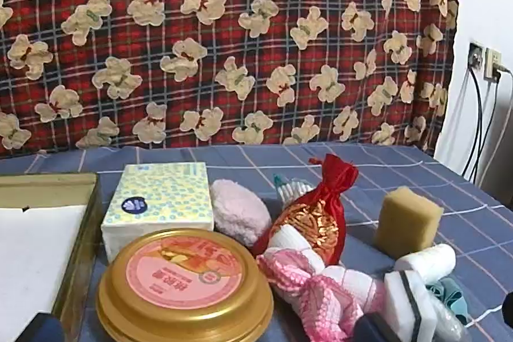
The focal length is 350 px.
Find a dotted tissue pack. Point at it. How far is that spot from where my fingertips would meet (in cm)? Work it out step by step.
Where the fingertips would meet: pixel (206, 307), depth ≈ 13.1 cm
Dotted tissue pack: pixel (159, 205), depth ≈ 29.4 cm
Ahead = object depth − fingertip depth = 29.4 − 13.1 = 16.3 cm
Right of the fingertips ≈ -3.9 cm
Down from the fingertips ≈ -4.4 cm
Distance = √(ahead² + right² + down²) = √(16.3² + (-3.9)² + (-4.4)²) = 17.3 cm
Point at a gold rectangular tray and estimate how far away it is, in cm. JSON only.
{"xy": [79, 259], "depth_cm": 24.7}
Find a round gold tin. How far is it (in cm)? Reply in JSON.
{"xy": [185, 294], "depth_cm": 20.3}
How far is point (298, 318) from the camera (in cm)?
25.1
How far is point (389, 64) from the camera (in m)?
0.60
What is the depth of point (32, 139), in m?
0.52
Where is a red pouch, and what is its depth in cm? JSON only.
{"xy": [317, 219], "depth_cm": 27.8}
